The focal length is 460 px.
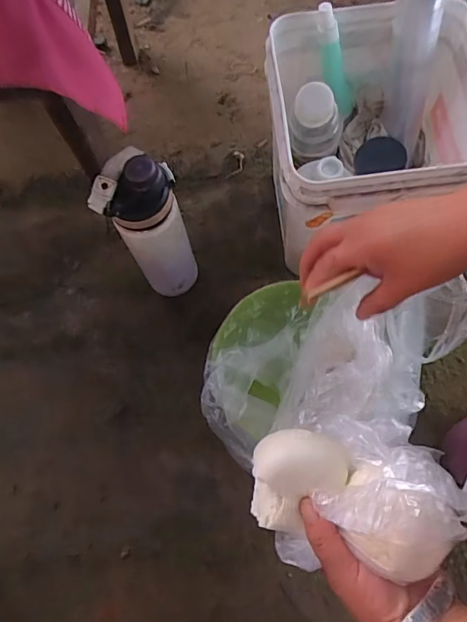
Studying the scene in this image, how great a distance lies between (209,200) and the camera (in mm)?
702

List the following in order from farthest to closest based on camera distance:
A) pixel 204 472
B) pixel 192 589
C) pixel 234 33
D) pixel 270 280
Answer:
pixel 234 33, pixel 270 280, pixel 204 472, pixel 192 589

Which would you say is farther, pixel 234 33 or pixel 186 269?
pixel 234 33

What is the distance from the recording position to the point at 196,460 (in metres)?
0.60

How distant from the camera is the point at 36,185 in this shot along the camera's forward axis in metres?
0.72

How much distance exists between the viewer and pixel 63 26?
0.36m

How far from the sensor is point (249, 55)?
0.81 m

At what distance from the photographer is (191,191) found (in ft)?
2.34

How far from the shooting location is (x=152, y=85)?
2.568ft

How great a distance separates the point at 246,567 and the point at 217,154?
0.59 meters

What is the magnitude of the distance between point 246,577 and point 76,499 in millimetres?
232

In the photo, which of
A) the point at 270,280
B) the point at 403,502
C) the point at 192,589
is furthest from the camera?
the point at 270,280

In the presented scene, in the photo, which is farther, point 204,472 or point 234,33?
point 234,33

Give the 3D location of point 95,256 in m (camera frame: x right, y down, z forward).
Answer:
(-0.203, -0.080, 0.678)

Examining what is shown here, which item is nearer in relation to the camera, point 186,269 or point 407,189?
point 407,189

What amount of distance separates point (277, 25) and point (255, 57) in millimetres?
326

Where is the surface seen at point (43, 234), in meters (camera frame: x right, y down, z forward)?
(-0.283, -0.114, 0.688)

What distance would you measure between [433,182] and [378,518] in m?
0.33

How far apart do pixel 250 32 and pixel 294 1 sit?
0.365 ft

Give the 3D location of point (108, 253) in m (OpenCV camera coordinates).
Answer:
(-0.184, -0.085, 0.680)

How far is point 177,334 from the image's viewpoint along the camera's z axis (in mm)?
643

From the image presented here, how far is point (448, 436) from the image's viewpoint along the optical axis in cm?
58.0

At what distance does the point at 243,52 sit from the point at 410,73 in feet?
1.26
